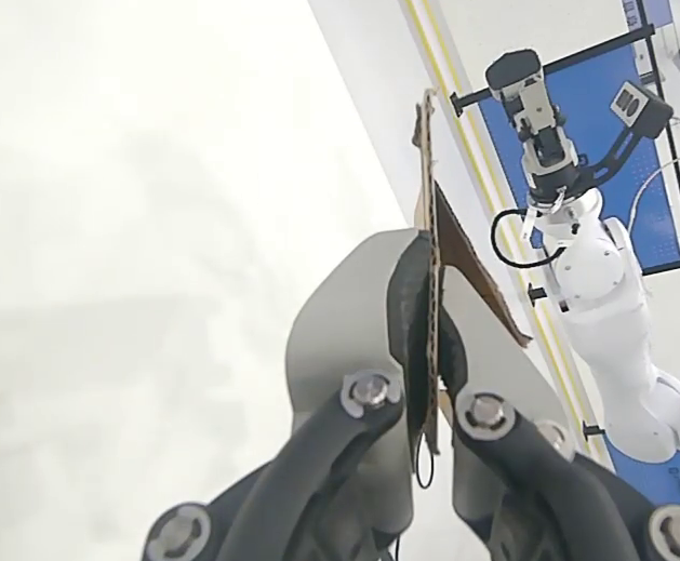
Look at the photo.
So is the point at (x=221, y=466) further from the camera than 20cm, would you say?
Yes.
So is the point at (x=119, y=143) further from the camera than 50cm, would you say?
No.
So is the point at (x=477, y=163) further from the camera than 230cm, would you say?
Yes.
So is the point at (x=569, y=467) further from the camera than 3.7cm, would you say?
Yes.
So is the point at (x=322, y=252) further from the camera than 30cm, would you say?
Yes.
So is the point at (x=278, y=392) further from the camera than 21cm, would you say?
Yes.
